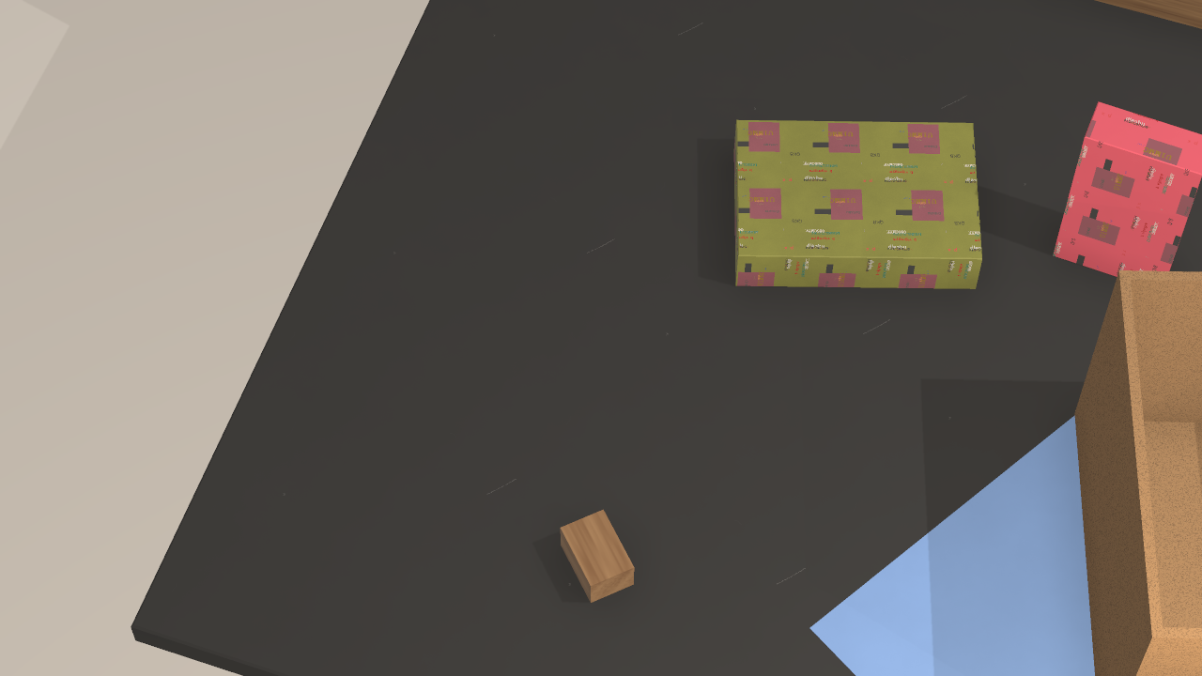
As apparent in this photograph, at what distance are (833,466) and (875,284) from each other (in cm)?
17.5

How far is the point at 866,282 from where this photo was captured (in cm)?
226.4

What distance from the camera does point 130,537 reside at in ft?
9.770

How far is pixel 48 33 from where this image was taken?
3332 mm

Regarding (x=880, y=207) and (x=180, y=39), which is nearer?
(x=880, y=207)

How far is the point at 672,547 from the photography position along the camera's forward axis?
214.8 centimetres

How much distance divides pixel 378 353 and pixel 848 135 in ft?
1.439

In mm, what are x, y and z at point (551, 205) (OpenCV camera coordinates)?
(-42, -114, 2315)

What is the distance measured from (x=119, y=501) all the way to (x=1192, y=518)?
1.314m

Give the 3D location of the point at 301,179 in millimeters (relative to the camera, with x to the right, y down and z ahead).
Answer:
(-357, -189, 3221)

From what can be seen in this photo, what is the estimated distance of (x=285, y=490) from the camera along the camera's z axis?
217.4cm

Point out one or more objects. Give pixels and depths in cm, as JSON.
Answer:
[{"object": "box", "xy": [856, 205], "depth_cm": 225.7}]

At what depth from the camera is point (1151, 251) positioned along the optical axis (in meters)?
2.228

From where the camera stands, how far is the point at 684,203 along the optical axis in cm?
231.6

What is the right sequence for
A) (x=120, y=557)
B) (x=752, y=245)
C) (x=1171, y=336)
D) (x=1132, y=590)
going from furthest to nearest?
(x=120, y=557) > (x=752, y=245) > (x=1171, y=336) > (x=1132, y=590)

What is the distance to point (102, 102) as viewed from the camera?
10.756ft

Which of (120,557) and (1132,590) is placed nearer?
(1132,590)

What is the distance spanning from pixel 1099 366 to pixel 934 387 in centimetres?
16.8
